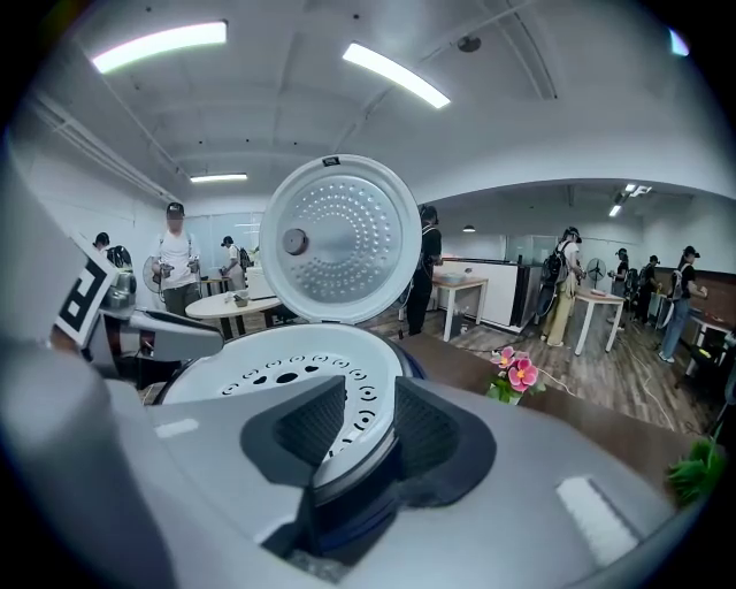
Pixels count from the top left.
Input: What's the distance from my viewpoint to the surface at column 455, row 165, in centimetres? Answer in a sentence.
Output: The estimated depth of the surface at column 455, row 165 from the camera is 240.2cm.
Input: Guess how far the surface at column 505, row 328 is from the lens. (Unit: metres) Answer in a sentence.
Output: The range from the camera to the surface at column 505, row 328 is 2.130m.
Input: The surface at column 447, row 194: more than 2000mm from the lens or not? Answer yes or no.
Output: yes
